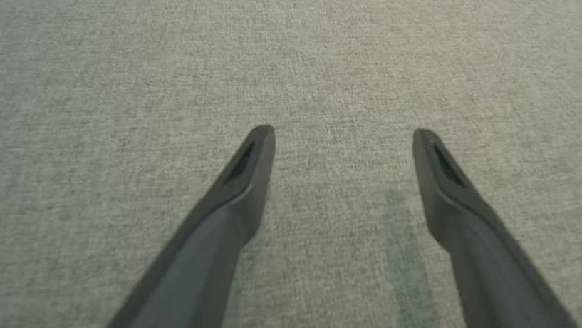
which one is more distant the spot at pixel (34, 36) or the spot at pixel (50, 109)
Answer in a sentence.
It's the spot at pixel (34, 36).
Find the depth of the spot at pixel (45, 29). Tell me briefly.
Looks like 16.0 cm.
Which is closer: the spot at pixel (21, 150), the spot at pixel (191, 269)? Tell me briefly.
the spot at pixel (191, 269)
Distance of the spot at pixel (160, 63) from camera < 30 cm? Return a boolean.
true
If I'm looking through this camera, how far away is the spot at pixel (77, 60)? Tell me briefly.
About 14.8 cm from the camera.
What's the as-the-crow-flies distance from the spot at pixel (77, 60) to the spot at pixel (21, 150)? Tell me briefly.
About 4.6 cm apart.
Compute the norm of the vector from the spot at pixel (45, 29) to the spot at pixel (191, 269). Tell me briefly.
Somewhere around 15.2 cm.
